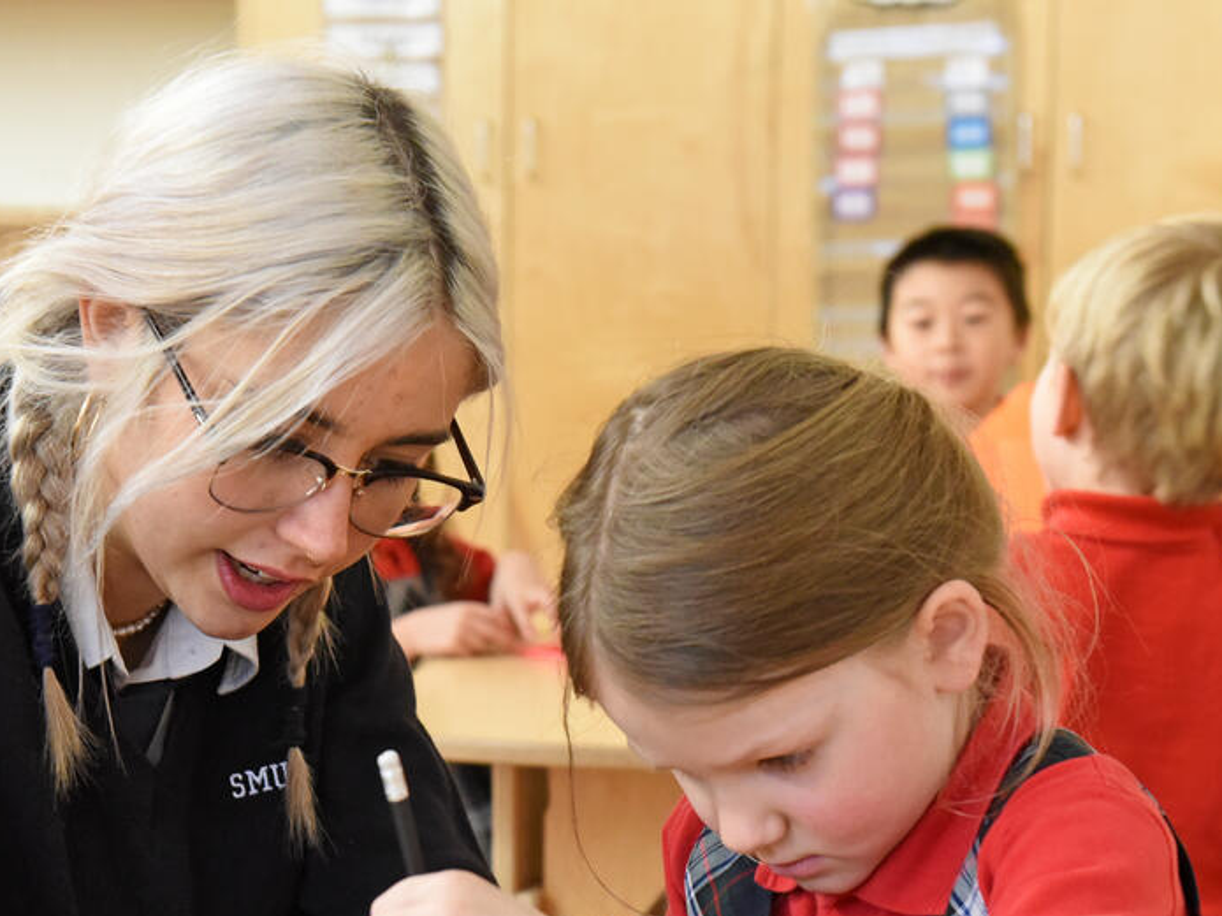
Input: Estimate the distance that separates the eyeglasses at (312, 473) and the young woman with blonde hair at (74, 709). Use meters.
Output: 0.18 metres
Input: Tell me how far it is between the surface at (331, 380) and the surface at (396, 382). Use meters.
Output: 0.04 metres
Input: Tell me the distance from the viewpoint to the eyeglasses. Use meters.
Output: 1.61 metres
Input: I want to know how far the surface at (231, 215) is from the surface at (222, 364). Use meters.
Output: 0.07 metres
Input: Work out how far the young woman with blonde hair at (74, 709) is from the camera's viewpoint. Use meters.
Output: 1.68 metres
